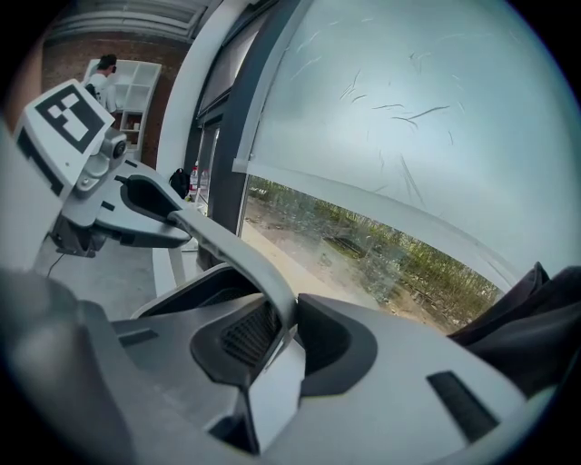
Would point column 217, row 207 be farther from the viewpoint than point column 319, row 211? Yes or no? Yes.
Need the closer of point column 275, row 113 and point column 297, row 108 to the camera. point column 297, row 108
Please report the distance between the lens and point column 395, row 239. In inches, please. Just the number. 8.9
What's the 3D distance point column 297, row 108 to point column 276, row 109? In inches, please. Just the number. 3.9
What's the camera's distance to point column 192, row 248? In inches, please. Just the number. 20.0
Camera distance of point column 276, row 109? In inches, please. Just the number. 14.5
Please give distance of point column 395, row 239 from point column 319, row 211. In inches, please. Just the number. 7.2
